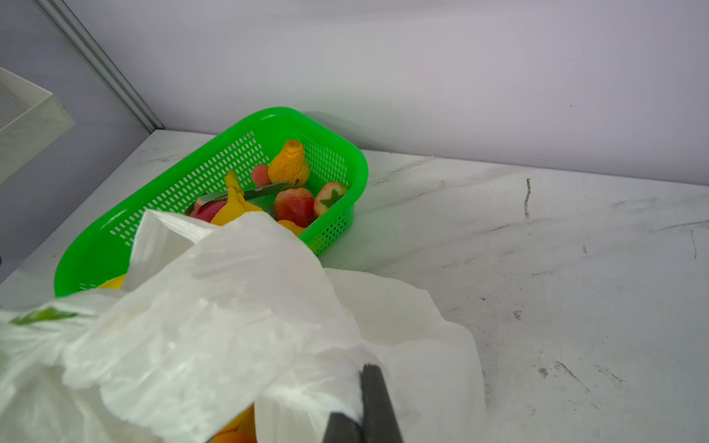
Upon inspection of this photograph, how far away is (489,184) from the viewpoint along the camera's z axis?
41.8 cm

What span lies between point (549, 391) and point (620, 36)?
351 millimetres

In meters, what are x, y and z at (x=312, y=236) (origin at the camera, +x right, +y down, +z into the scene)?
(-0.047, 0.015, 0.314)

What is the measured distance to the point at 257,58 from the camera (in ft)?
1.566

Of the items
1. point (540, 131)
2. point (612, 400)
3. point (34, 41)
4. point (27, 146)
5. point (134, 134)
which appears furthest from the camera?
point (134, 134)

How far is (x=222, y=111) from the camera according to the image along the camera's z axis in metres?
0.607

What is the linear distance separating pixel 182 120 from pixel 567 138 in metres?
0.787

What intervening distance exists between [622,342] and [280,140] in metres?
0.507

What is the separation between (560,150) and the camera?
1.335ft

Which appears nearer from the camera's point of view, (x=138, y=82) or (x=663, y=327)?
(x=663, y=327)

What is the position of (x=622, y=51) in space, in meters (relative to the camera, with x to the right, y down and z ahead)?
(0.292, -0.173, 0.301)

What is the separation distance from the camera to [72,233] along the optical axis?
1.814ft

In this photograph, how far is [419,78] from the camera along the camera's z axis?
1.319ft

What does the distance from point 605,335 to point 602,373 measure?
37 mm

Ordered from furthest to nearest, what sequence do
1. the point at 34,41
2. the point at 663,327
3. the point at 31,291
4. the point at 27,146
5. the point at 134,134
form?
the point at 134,134, the point at 34,41, the point at 31,291, the point at 27,146, the point at 663,327

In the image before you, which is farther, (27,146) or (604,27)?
(27,146)

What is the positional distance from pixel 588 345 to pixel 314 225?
0.309 metres

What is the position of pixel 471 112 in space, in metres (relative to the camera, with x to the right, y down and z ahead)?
(0.172, -0.151, 0.412)

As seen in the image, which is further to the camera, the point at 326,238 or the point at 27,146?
the point at 27,146

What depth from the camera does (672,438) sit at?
0.237 meters

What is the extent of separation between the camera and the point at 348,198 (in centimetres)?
33.0

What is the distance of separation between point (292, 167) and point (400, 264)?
214 mm

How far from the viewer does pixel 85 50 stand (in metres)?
0.583
